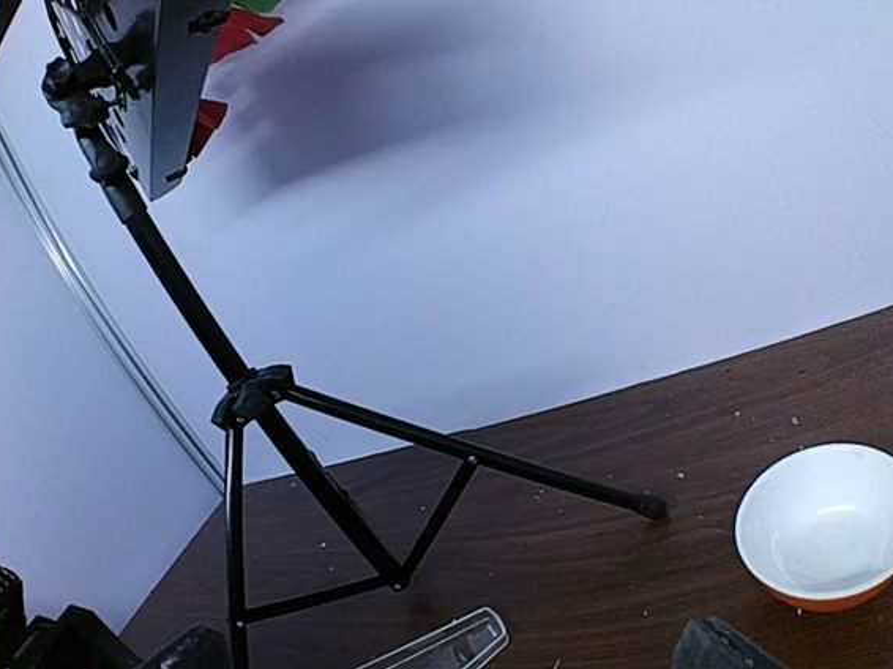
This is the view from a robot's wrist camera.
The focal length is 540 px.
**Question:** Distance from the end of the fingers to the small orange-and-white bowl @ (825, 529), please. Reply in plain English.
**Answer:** The gap between the jaw tips and the small orange-and-white bowl @ (825, 529) is about 306 mm.

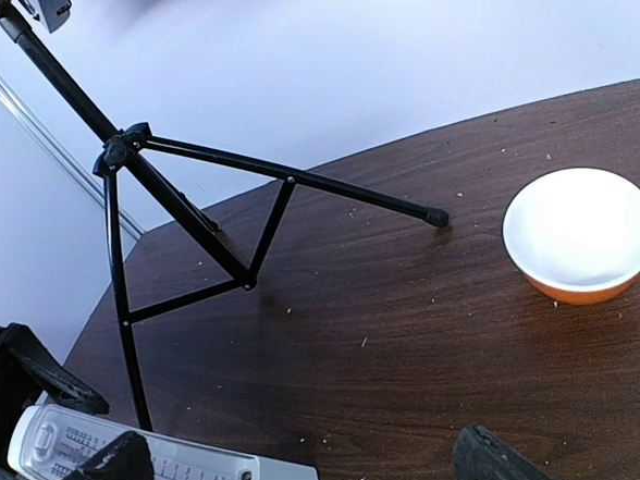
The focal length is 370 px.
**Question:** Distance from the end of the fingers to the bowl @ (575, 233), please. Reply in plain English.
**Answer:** The gap between the jaw tips and the bowl @ (575, 233) is about 271 mm.

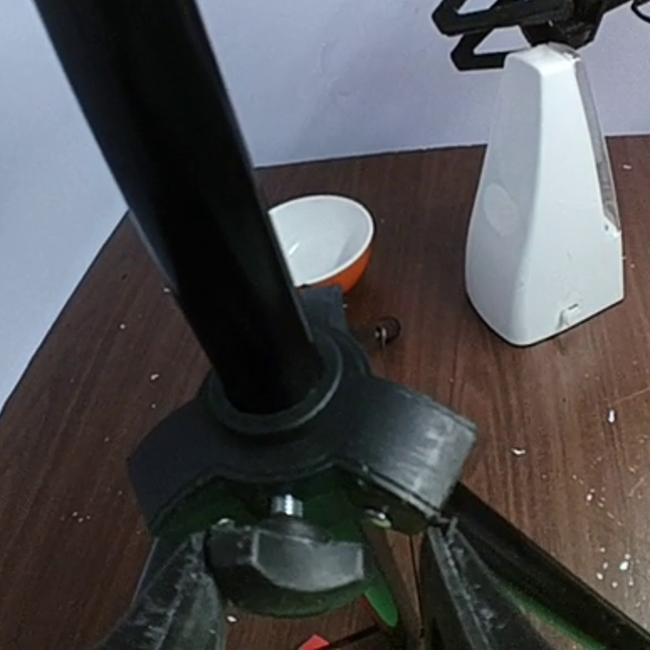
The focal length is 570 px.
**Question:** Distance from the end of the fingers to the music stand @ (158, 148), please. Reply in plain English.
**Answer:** The gap between the jaw tips and the music stand @ (158, 148) is about 75 mm.

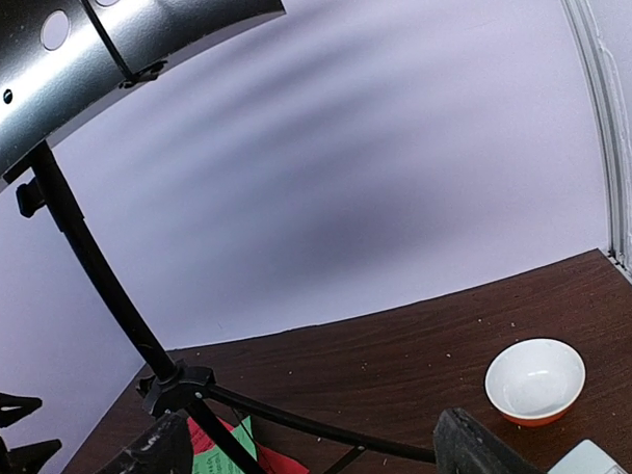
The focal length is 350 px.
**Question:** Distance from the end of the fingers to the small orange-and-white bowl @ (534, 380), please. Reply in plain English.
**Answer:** The gap between the jaw tips and the small orange-and-white bowl @ (534, 380) is about 386 mm.

